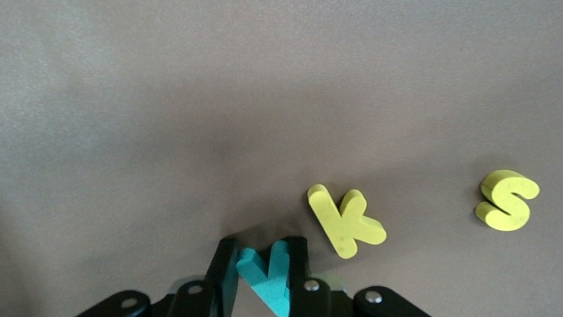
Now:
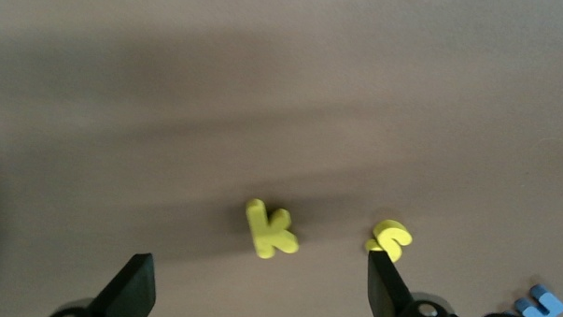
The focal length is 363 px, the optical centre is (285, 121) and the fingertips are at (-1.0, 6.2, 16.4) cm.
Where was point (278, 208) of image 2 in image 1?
[347, 191]
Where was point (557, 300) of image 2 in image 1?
out of view
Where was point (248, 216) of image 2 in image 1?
[313, 207]
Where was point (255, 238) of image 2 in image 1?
[329, 235]
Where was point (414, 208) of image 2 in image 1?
[529, 146]
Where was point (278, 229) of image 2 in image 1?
[355, 216]
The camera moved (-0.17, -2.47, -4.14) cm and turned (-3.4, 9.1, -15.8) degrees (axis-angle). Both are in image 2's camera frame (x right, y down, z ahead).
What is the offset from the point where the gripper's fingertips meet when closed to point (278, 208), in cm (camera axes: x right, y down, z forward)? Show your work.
Match in image 1: (347, 191)
Lens distortion: small
Without the rotation = (347, 191) rotated by (3.4, -9.1, 15.8) degrees = (271, 175)
Parallax in y = 175 − 208 = -33 px
Pixels from centre = 175 − 121 = 54 px
Depth = (focal length × move down − pixels from centre × move ahead) ÷ parallax = (363 × (-2.47) − 54 × (-4.14)) ÷ (-33) = (-896.61 − (-223.56)) ÷ (-33) = -673.05 ÷ (-33) = 20.4 cm
Right of the camera = (x − centre x) × depth ÷ focal length = (278 − 285) × 20.4 ÷ 363 = -0.4 cm
Down from the camera = (y − centre y) × depth ÷ focal length = (208 − 121) × 20.4 ÷ 363 = 4.9 cm
From the fingertips = (right, down, depth) − fingertips = (-0.4, 4.9, 20.4) − (-1.0, 6.2, 16.4) = (0.6, -1.3, 4.0) cm
Between the fingers? no
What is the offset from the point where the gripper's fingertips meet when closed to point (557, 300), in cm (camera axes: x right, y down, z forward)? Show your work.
Match in image 1: out of view, so can't triangulate
Depth ≈ 23.3 cm
Right of the camera ≈ 17.6 cm
Down from the camera ≈ 11.6 cm
From the fingertips = (right, down, depth) − fingertips = (17.6, 11.6, 23.3) − (-1.0, 6.2, 16.4) = (18.6, 5.4, 6.9) cm
Between the fingers? no
